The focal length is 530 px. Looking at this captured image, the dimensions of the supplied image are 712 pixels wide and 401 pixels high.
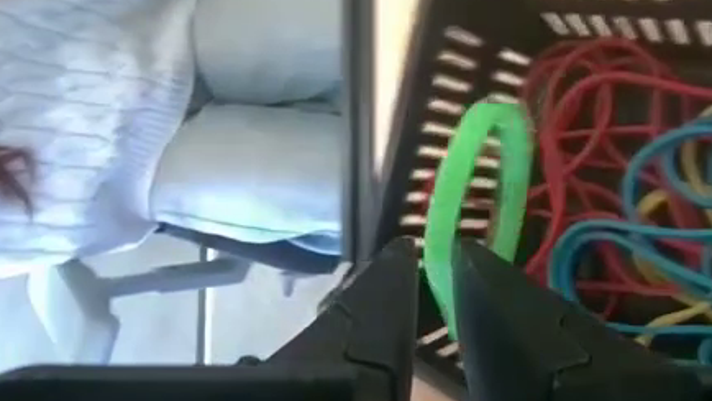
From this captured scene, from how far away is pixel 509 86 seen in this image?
0.164 meters

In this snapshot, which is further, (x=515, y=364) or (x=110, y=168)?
(x=110, y=168)

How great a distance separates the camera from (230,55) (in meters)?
0.679

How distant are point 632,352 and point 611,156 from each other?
0.317ft

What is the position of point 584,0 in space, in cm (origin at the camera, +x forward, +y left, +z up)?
(13.0, -5.8, 5.1)

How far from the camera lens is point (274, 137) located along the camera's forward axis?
625 mm

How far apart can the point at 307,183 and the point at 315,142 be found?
0.154ft

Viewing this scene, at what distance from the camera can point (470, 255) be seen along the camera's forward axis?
0.096 meters

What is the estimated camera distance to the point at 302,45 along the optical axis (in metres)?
0.620

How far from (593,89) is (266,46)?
550 mm

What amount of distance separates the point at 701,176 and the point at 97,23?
65.6 cm

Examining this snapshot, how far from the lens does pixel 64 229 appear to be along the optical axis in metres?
0.651

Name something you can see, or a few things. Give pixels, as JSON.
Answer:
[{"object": "green band", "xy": [479, 179]}]

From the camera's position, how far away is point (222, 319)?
1.456m

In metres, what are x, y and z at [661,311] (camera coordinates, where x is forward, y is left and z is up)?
(0.139, -0.081, -0.029)

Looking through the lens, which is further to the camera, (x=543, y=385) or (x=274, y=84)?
(x=274, y=84)

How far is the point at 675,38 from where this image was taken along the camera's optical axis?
0.130 metres

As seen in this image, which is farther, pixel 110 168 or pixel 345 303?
pixel 110 168
